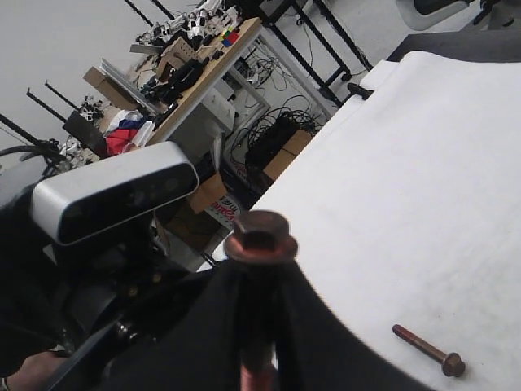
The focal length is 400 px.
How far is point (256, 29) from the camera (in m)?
1.716
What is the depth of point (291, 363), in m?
0.083
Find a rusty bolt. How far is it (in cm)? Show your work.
Location: (261, 239)
Edges: (229, 237), (291, 237)
Size in pixels = 291 - 229 = 62 px
Real size ~ 1.8 cm
Depth = focal length * real size / size in pixels = 400 * 1.8 / 62 = 11.6 cm
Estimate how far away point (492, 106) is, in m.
0.494
